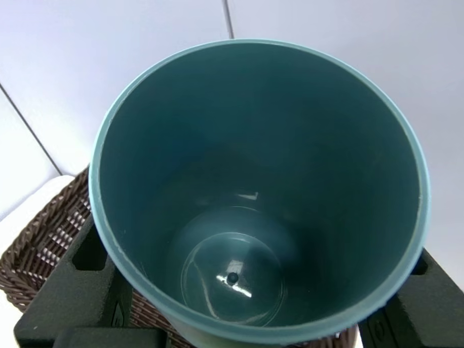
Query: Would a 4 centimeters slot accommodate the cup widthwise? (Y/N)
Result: N
